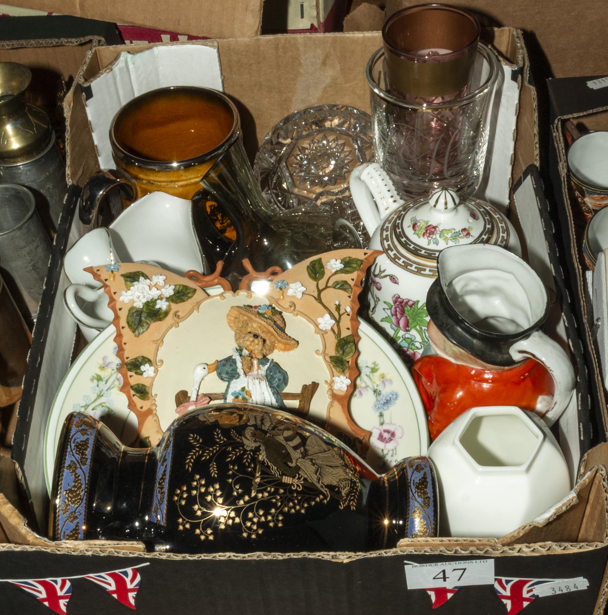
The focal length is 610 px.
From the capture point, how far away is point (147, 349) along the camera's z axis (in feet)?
1.86

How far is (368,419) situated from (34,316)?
1.53 feet

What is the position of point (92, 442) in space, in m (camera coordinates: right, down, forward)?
(-0.15, 0.09, 0.43)

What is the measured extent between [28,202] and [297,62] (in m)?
0.39

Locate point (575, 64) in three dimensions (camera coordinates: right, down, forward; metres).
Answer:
(0.39, -0.35, 0.88)

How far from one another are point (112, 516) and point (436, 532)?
0.22 meters

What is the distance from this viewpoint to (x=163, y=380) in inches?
22.3

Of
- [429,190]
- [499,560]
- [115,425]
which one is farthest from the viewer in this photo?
[429,190]

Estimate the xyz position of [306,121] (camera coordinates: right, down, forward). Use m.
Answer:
(0.00, -0.26, 0.86)

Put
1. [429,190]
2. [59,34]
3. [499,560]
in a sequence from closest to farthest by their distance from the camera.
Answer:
[499,560]
[429,190]
[59,34]

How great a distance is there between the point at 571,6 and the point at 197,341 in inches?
26.2

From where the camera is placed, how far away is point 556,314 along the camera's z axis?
61 centimetres

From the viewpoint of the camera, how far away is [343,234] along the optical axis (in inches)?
27.1

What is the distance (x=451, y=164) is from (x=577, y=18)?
306mm

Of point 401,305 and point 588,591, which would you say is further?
point 401,305

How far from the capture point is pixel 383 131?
2.39 ft

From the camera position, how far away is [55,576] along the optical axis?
386mm

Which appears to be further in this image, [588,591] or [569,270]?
[569,270]

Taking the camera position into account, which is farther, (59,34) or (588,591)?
(59,34)

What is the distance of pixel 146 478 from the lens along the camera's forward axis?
43cm

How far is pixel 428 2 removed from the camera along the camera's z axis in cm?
73

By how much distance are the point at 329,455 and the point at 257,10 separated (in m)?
0.61

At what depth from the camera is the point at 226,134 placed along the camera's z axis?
0.73m
